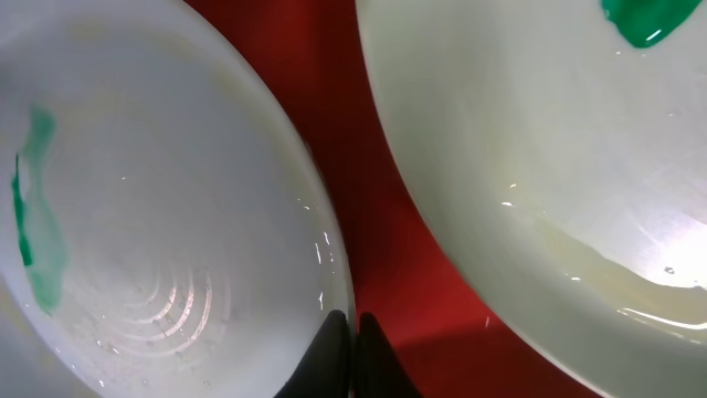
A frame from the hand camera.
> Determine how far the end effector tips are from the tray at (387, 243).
25 millimeters
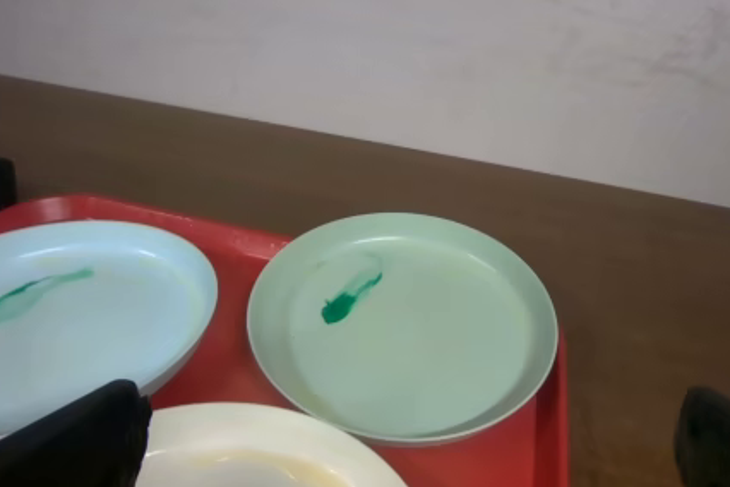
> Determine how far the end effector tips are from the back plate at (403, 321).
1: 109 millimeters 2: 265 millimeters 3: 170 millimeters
2
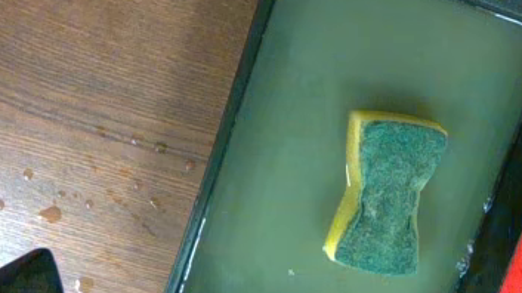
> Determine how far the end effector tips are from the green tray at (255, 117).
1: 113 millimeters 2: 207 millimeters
2
